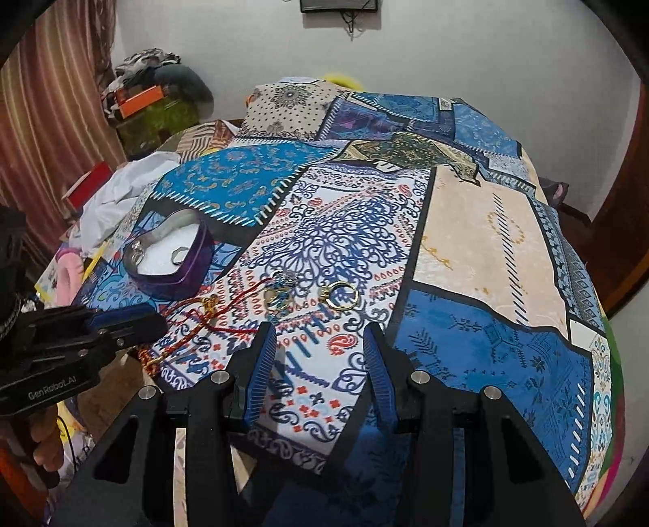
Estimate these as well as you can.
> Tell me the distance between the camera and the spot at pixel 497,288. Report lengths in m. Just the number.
0.162
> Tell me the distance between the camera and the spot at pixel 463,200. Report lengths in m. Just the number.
0.242
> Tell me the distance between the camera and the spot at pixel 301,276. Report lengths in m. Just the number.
0.172
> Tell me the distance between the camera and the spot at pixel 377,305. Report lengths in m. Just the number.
0.153
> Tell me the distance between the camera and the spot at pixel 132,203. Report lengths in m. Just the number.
0.571
